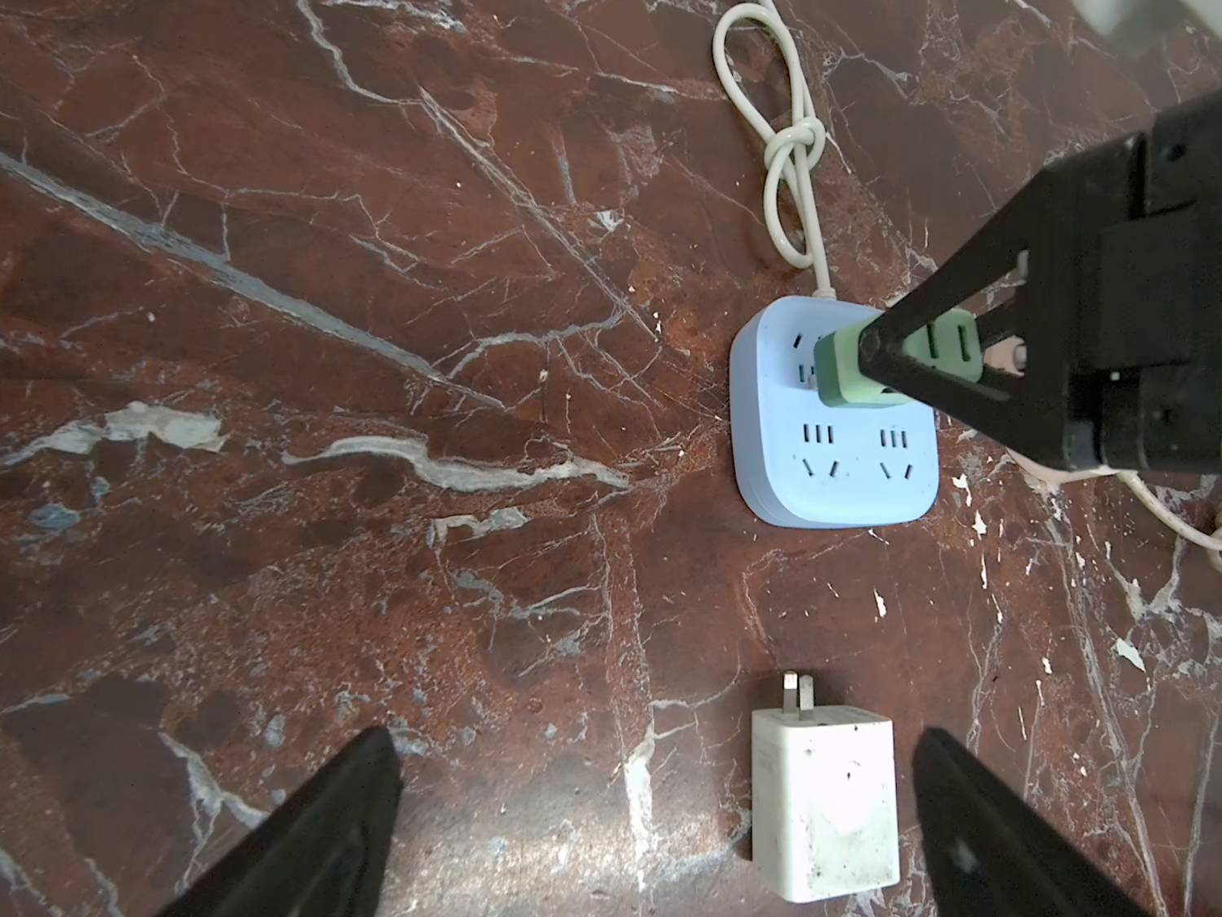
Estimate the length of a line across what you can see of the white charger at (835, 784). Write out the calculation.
Real size ≈ 5.7 cm
Edges: (752, 789), (894, 782)
Size in pixels = √((894 − 752)² + (789 − 782)²) = 142 px
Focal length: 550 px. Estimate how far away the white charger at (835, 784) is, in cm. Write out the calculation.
Depth = focal length × real size / size in pixels = 550 × 5.7 / 142 = 22.1 cm
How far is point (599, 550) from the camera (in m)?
0.229
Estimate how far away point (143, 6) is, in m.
0.204
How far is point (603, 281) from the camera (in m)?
0.251
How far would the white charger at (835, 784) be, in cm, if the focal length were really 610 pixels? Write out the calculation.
Depth = focal length × real size / size in pixels = 610 × 5.7 / 142 = 24.5 cm
